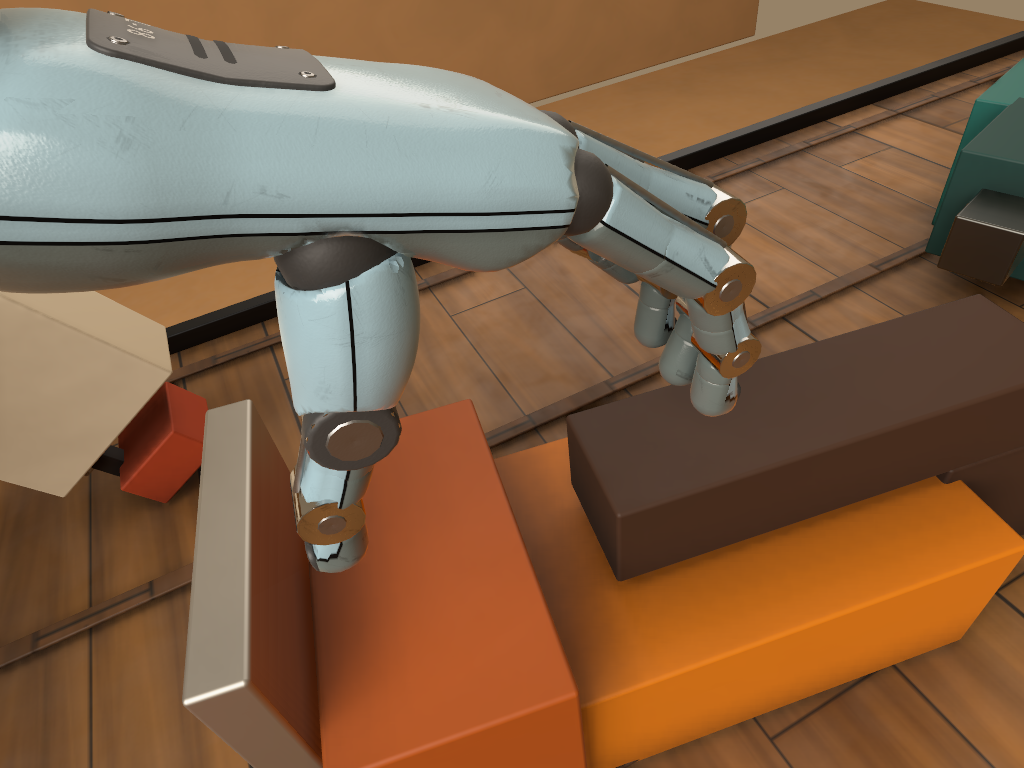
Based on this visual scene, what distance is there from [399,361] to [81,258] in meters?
0.059

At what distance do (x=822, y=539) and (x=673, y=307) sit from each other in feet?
0.475

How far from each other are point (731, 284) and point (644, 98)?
2955 mm

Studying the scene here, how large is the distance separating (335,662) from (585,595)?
0.112m

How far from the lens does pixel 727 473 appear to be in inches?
10.39

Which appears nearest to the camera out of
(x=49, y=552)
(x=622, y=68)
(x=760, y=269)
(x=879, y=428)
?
(x=879, y=428)

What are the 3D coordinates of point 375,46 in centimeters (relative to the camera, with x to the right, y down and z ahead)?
(-52.1, -128.7, 250.8)

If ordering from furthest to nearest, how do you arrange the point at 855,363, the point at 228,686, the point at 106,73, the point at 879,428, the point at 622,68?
the point at 622,68 > the point at 855,363 > the point at 879,428 > the point at 228,686 > the point at 106,73

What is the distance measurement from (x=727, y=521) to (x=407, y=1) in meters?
2.692

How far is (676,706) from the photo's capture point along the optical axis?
291 mm

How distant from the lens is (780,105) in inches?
103.10

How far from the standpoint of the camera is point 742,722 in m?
0.334

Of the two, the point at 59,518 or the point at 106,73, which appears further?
the point at 59,518

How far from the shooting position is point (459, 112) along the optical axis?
0.131 meters

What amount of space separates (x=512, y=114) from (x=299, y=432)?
0.433m

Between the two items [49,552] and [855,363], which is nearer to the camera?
[855,363]

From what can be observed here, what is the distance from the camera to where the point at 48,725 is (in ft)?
1.226

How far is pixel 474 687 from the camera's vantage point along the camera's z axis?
0.764 ft

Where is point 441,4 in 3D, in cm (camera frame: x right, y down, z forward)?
(-27.1, -145.8, 252.7)

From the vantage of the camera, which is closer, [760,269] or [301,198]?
[301,198]

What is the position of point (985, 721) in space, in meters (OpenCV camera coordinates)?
(0.232, 0.165, 0.322)

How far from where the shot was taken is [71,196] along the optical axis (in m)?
0.101

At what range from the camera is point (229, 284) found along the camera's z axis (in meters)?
2.093
